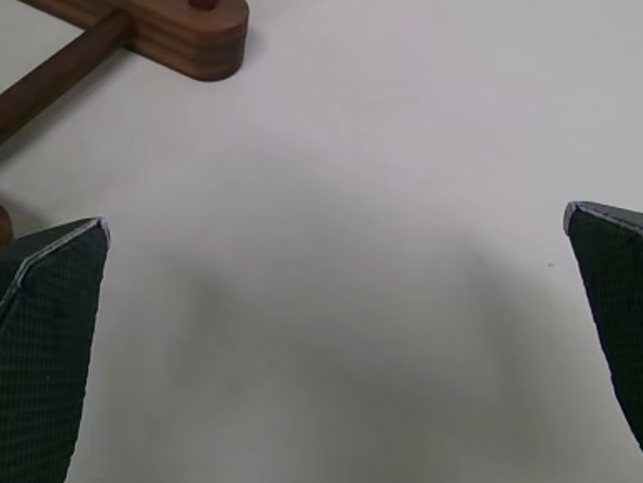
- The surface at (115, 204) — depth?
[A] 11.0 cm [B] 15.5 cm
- [B]
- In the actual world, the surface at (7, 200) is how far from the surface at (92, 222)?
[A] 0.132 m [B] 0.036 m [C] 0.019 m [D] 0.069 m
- [D]
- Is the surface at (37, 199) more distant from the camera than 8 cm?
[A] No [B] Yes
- [B]
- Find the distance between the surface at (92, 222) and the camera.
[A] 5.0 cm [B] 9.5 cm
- [B]
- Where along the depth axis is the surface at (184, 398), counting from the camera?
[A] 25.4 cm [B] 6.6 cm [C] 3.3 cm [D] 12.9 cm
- [D]
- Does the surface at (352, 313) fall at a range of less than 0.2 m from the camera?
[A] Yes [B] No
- [A]
